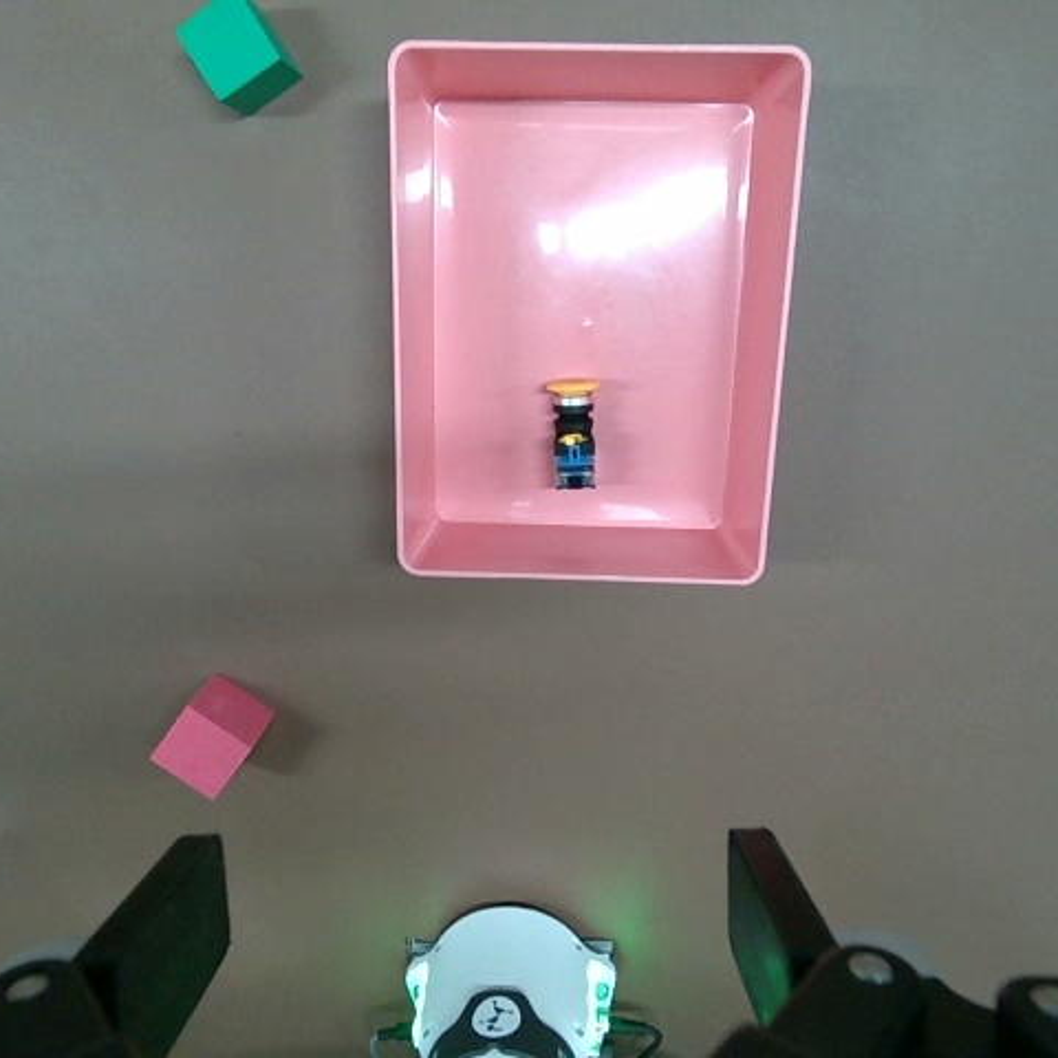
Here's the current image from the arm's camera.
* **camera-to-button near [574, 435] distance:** 24 inches
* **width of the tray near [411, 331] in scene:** 10 inches
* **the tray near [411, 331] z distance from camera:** 22 inches
